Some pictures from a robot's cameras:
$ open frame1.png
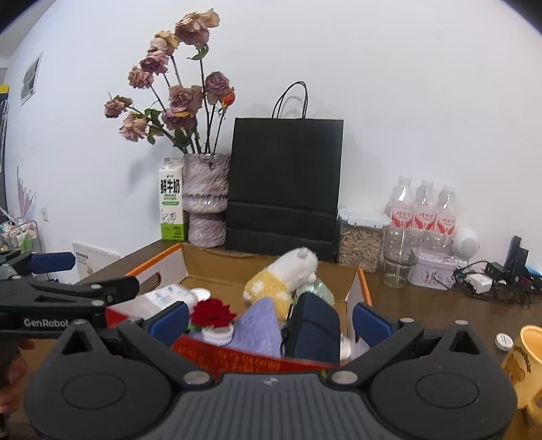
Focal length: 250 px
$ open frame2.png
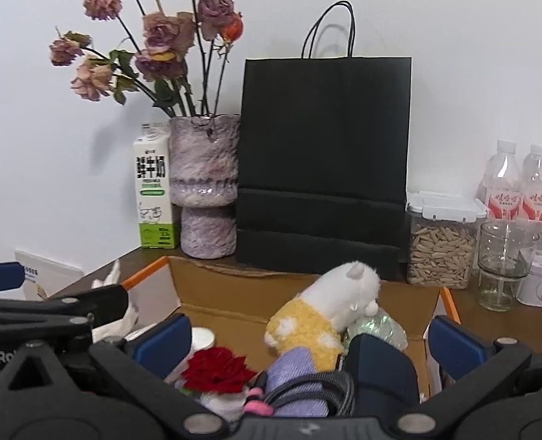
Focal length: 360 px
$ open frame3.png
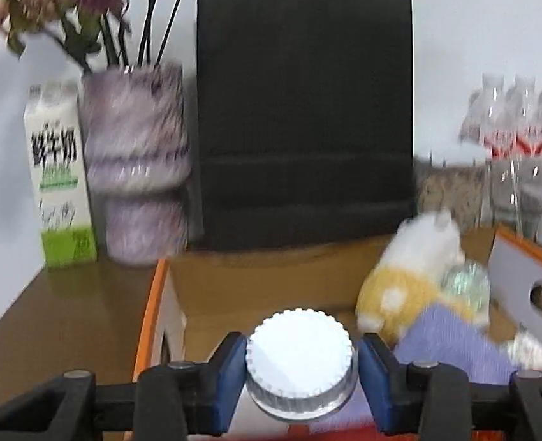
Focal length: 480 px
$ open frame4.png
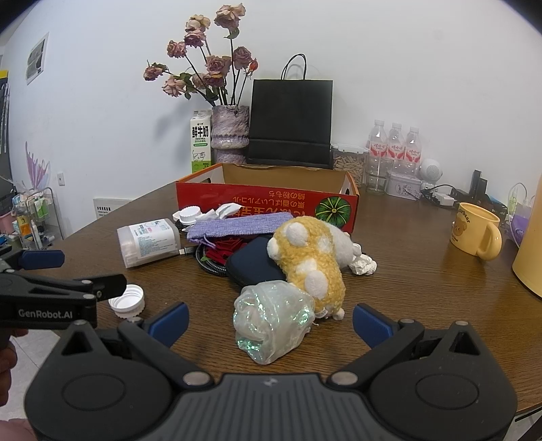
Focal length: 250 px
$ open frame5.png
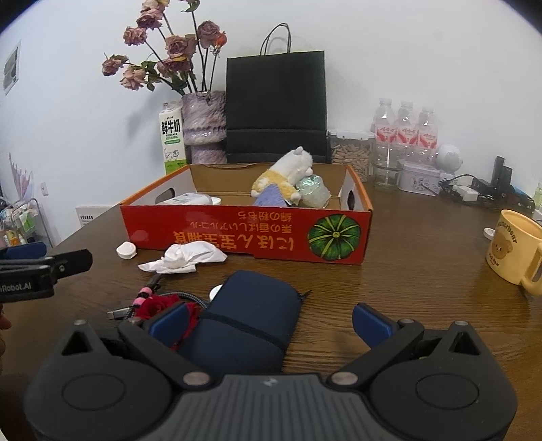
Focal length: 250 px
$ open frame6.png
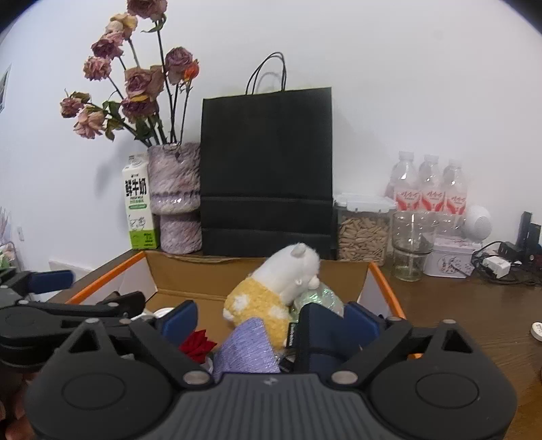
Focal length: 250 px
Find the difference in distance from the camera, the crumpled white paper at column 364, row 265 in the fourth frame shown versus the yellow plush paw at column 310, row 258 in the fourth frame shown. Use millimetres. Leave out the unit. 72
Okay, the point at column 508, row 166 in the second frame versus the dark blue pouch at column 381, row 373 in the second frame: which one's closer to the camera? dark blue pouch at column 381, row 373 in the second frame
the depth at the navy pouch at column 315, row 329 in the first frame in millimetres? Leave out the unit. 265
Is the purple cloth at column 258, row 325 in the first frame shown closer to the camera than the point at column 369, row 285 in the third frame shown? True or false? True
